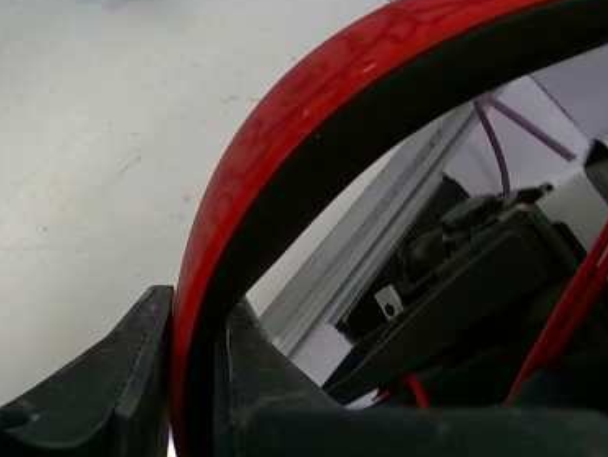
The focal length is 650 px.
> depth of the spot at (253, 167)
The depth is 11 cm.
> the spot at (161, 97) vs the spot at (17, 146), which is further away
That would be the spot at (161, 97).
> What's the camera depth reading for the spot at (123, 58)?
Estimated at 51 cm.
